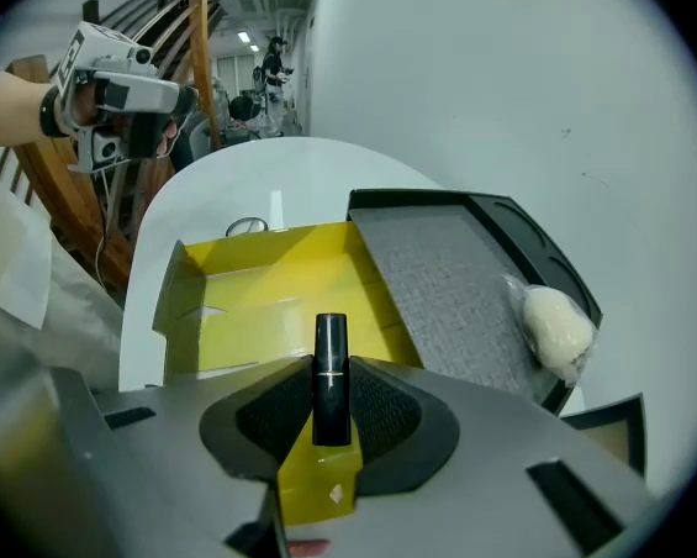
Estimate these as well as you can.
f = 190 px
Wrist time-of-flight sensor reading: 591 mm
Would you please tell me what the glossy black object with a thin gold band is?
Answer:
It looks like a tube of lipstick.
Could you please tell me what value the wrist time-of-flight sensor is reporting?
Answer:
The wrist time-of-flight sensor is reporting 591 mm.
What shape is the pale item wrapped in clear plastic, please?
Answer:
It is rounded, roughly like an egg or a pear.
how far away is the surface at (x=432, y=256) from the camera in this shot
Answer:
0.139 meters
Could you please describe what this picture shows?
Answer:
A gripper holds a small dark tube above a white table with an open yellow box, a gray and black tray and a pale item in clear plastic, while another hand-held gripper and a person are visible in the background.
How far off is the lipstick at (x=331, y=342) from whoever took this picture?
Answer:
0.124 meters
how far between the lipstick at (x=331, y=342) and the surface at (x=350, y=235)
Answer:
0.103 meters
